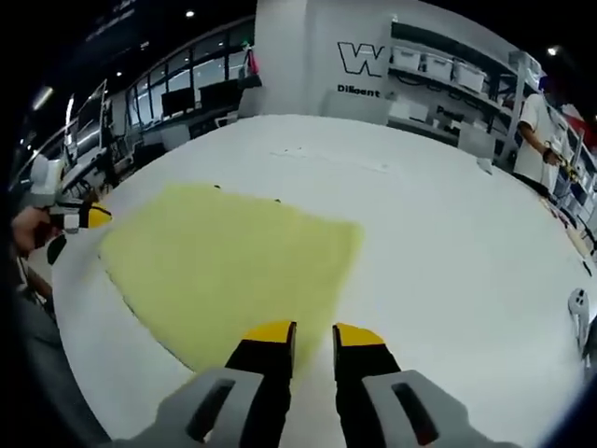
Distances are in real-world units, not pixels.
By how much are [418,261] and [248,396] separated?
20.5 cm

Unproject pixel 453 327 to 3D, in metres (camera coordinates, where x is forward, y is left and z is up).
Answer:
(0.132, -0.135, -0.088)

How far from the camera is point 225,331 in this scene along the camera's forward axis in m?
0.134

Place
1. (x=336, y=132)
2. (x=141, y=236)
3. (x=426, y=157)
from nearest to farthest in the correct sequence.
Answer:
(x=141, y=236), (x=426, y=157), (x=336, y=132)

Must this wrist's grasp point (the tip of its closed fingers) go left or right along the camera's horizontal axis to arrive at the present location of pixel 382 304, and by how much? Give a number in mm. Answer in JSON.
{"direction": "right", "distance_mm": 53}

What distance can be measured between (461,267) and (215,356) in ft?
0.886

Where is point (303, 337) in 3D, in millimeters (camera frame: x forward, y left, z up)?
(134, 4, -79)

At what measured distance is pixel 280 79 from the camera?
6.656ft

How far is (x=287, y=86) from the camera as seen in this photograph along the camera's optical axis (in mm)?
2084

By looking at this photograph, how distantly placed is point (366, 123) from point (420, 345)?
3.124 ft

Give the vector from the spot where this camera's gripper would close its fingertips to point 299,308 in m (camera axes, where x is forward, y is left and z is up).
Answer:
(0.026, 0.019, -0.007)

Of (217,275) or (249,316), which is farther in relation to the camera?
(217,275)

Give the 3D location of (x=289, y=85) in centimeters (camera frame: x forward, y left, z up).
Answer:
(207.2, 26.4, 196.9)

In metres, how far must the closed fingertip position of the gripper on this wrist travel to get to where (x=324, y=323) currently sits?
0.022

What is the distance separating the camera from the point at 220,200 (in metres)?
0.271

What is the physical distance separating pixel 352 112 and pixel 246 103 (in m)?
1.426

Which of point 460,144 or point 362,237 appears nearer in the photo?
point 362,237

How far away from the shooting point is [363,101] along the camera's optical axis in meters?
0.970

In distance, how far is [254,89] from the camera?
5.612 feet

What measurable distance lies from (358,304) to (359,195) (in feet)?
0.595

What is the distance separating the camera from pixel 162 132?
162.2cm

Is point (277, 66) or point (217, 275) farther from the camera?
point (277, 66)

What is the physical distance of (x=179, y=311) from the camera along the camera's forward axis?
14.2 cm

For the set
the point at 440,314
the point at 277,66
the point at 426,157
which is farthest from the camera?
the point at 277,66

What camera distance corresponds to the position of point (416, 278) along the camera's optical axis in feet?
0.580

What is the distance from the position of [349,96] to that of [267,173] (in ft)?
3.416

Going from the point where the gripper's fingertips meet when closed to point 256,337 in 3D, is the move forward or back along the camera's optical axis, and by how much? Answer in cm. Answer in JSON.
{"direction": "back", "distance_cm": 4.4}
